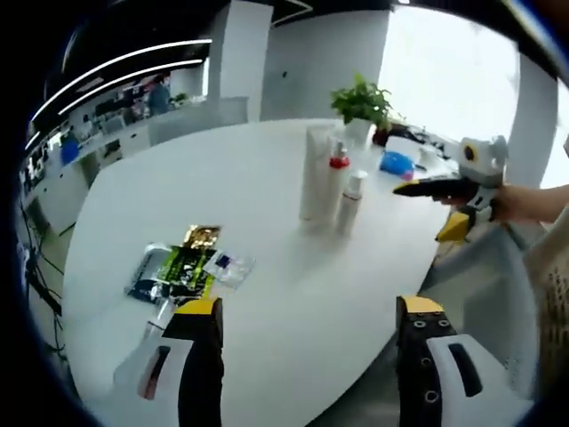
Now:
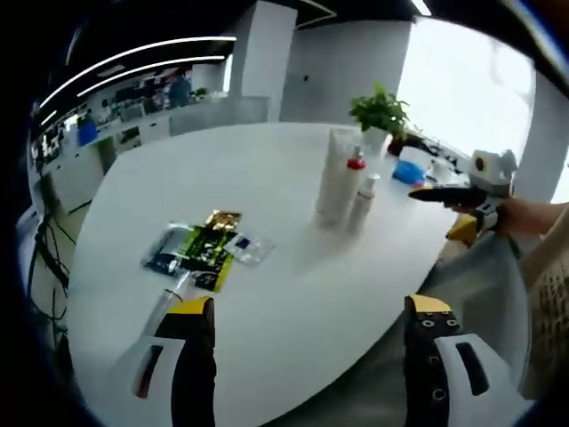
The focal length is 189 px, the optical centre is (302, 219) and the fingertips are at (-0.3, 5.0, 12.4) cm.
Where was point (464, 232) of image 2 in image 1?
[456, 233]
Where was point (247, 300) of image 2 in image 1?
[232, 325]
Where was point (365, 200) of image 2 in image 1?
[353, 202]
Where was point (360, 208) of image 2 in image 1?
[348, 212]
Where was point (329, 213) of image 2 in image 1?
[314, 219]
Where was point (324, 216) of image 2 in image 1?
[309, 223]
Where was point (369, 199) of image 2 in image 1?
[356, 201]
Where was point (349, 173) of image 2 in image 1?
[333, 173]
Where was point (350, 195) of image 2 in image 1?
[336, 196]
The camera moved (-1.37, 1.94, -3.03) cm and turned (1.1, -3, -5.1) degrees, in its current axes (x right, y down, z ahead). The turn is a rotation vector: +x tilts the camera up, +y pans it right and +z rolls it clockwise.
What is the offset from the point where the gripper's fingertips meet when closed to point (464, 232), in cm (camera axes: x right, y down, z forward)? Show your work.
In image 1: (456, 233)
Lens distortion: too large to triangulate
Estimated depth ≈ 17.0 cm
Right of the camera ≈ 20.1 cm
Down from the camera ≈ 1.7 cm
Offset = (right, down, depth) - fingertips = (20.1, 1.7, 17.0) - (-0.3, 5.0, 12.4) = (20.4, -3.3, 4.6) cm
Between the fingers? no
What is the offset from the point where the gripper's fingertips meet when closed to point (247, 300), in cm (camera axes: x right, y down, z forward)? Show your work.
In image 1: (232, 325)
Lens distortion: too large to triangulate
Estimated depth ≈ 22.8 cm
Right of the camera ≈ -7.4 cm
Down from the camera ≈ 10.8 cm
Offset = (right, down, depth) - fingertips = (-7.4, 10.8, 22.8) - (-0.3, 5.0, 12.4) = (-7.1, 5.8, 10.4) cm
Between the fingers? no
